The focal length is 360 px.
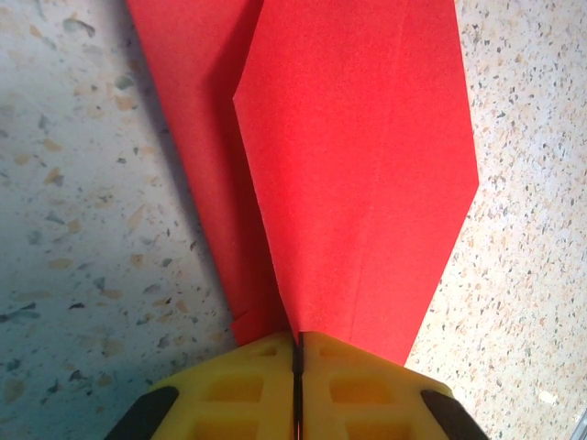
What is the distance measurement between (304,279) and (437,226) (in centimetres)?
5.5

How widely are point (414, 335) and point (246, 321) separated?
67 mm

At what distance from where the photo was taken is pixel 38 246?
0.204 feet

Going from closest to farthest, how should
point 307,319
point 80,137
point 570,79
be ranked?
point 80,137 < point 307,319 < point 570,79

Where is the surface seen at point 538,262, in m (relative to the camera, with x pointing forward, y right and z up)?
(0.166, 0.115, -0.020)

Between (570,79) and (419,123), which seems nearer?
(419,123)

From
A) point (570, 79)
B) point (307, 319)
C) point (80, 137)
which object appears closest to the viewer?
point (80, 137)

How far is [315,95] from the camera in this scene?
8.9 centimetres

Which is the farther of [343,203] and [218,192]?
[343,203]

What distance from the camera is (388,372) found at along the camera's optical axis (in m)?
0.068

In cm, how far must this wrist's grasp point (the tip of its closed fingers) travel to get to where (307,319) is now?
0.8

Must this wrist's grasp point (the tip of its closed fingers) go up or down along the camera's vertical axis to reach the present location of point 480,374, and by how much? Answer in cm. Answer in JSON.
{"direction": "down", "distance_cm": 3.2}

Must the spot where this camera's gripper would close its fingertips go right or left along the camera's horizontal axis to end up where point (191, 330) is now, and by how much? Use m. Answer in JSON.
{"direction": "left", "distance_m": 0.024}

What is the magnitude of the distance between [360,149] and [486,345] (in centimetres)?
11.0

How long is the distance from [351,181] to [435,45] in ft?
0.169

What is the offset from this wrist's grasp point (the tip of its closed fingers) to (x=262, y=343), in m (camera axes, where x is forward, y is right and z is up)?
(-0.012, -0.008, 0.006)

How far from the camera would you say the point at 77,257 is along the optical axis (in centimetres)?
6.6

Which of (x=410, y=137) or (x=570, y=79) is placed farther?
(x=570, y=79)

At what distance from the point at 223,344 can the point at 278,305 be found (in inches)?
0.62

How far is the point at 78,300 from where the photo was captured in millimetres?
67

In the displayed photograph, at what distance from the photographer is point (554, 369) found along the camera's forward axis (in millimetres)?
195

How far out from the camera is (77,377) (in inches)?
2.70

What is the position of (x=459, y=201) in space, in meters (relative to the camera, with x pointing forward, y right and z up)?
(0.125, 0.059, 0.006)

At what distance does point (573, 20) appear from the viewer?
0.150 metres

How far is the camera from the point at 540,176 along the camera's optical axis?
15.5 cm

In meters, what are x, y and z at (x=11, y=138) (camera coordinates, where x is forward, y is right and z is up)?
(0.058, -0.046, 0.013)
